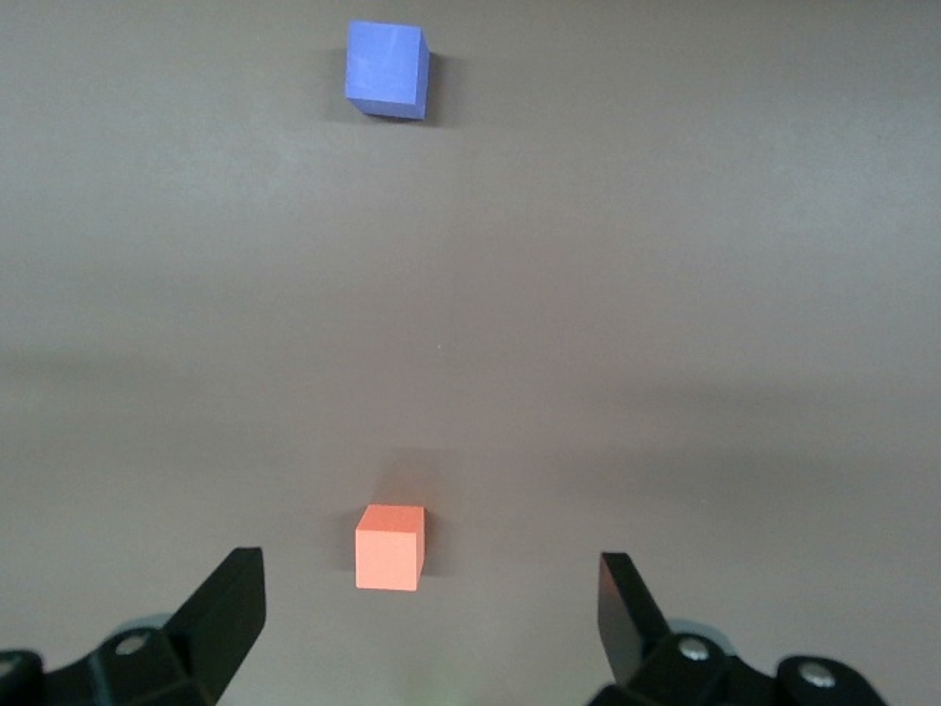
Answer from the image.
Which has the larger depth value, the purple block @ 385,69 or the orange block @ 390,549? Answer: I think the orange block.
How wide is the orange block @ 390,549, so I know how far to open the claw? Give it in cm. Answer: 6.7cm wide.
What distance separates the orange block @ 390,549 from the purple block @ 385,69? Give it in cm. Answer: Somewhere around 43.2cm.
